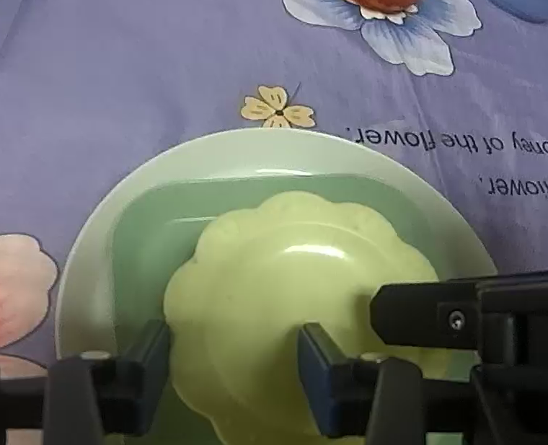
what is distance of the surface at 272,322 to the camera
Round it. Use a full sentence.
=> Relative to the camera, the surface at 272,322 sits at a depth of 17cm.
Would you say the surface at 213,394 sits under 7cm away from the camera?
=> No.
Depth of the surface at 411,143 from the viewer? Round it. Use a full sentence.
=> Looking through the camera, the surface at 411,143 is about 30cm away.
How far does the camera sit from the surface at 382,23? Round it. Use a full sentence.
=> The surface at 382,23 appears at a camera distance of 36cm.
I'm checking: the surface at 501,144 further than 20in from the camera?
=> No.
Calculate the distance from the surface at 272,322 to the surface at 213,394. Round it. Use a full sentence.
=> Measured in 3D, the distance from the surface at 272,322 to the surface at 213,394 is 3cm.
